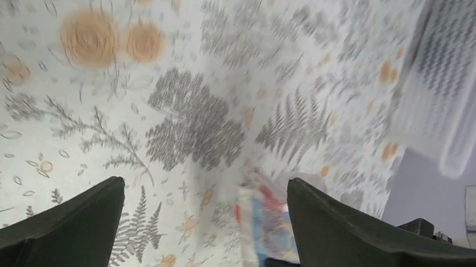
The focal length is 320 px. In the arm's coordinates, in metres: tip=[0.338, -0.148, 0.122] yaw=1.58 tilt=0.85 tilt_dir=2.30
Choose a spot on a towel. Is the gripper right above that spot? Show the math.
Towel: pixel (271, 242)
Going straight down, the gripper lands at: (101, 126)
Error right in the image ≈ 0.104 m
Error up in the image ≈ -0.108 m
Image right, in the arm's axes = (cos(yaw), sin(yaw)) = (cos(1.58), sin(1.58)) = (-0.009, 1.000)
Image up, in the arm's axes = (-sin(yaw), cos(yaw)) = (-1.000, -0.009)
Move = error right × image right + error up × image up = 0.104 × (-0.009, 1.000) + (-0.108) × (-1.000, -0.009) = (0.107, 0.105) m
New position = tip + move = (0.338, -0.148) + (0.107, 0.105) = (0.445, -0.043) m
Length of the move = √(0.107² + 0.105²) = 0.150 m
Lined up (within 0.02 m)? 0.150 ≥ 0.02, so no
